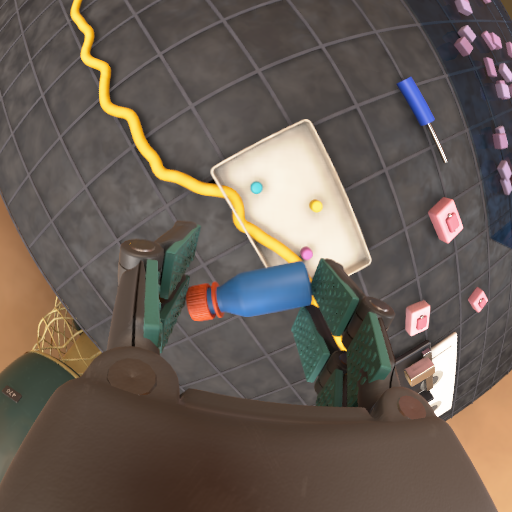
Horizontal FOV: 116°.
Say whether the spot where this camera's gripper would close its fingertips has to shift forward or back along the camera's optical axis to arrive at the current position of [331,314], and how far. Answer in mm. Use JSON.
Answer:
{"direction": "back", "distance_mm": 19}

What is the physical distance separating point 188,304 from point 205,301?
0.034ft

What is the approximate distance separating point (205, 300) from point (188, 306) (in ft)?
0.035

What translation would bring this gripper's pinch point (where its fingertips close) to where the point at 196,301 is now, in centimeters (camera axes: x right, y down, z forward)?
(-3.0, 0.5, 0.8)

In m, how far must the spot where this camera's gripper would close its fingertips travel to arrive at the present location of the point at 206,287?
0.029

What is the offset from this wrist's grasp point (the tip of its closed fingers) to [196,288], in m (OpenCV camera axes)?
(-0.031, -0.001, 0.013)

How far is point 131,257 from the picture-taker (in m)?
0.074

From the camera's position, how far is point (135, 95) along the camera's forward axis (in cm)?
27.4

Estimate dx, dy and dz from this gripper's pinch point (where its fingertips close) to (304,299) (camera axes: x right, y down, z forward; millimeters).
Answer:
(29, 3, 4)

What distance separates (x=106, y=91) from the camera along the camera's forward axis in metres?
0.258

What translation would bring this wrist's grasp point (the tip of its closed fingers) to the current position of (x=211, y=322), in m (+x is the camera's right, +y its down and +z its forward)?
(-0.070, 0.089, 0.272)

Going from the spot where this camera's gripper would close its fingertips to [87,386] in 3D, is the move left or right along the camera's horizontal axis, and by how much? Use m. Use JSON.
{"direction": "left", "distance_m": 0.021}

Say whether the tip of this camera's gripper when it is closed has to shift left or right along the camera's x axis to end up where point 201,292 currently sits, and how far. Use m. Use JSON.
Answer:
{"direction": "left", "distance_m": 0.028}

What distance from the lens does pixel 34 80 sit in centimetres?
23.9

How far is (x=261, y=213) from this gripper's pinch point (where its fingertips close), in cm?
21.8

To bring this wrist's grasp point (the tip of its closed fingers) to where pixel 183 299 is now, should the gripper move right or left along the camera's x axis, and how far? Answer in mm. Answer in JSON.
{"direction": "left", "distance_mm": 37}

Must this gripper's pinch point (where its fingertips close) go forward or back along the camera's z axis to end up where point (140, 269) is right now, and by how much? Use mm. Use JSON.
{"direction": "back", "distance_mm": 59}

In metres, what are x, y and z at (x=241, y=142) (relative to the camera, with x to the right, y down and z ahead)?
(-0.019, -0.148, 0.306)

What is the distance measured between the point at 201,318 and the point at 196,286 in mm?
19

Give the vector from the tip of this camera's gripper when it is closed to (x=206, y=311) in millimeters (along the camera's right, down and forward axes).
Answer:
(-25, 11, 8)
